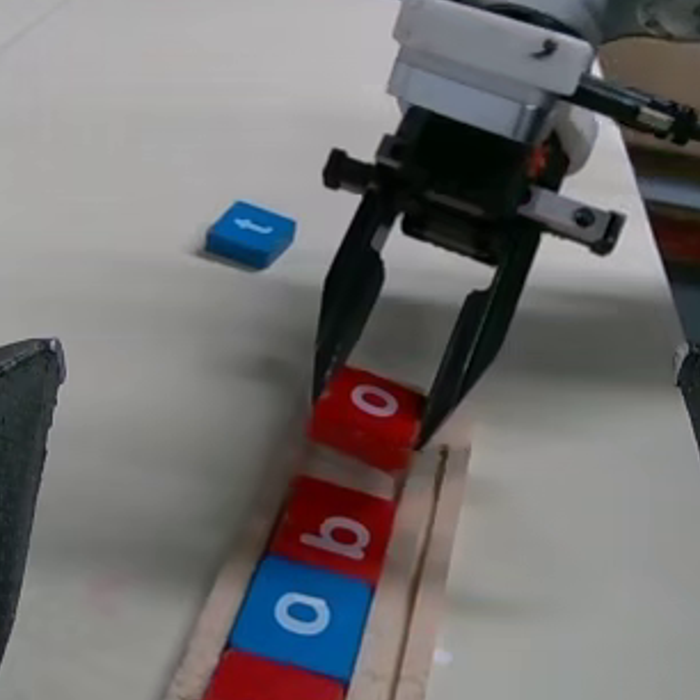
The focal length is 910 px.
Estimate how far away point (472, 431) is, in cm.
31.8
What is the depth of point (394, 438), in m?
0.27
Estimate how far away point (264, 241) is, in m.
0.40
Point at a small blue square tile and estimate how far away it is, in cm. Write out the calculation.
Pixel: (300, 618)
Edge pixels: (246, 598), (362, 634)
Apparent size = sqrt((362 - 246)^2 + (634 - 598)^2) = 121 px
Actual size ≈ 3.2 cm
Depth = focal length * actual size / apparent size = 910 * 3.2 / 121 = 24.1 cm
